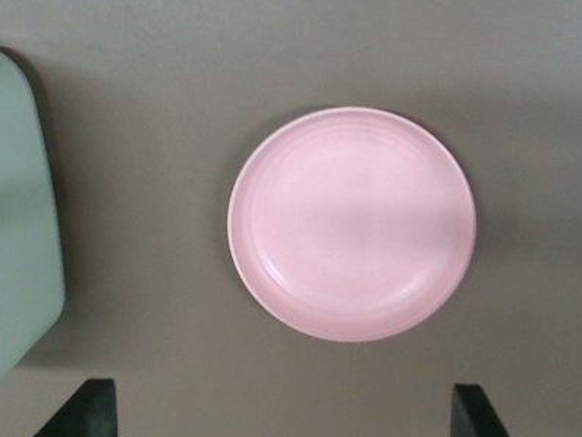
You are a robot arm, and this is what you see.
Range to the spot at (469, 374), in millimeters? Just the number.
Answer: 521
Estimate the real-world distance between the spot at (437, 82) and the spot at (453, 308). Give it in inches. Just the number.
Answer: 7.8
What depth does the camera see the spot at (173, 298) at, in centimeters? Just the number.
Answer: 51.7
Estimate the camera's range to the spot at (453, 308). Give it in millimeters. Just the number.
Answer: 501
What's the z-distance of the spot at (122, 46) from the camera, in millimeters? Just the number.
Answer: 449
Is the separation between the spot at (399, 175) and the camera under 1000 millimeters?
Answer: Yes.
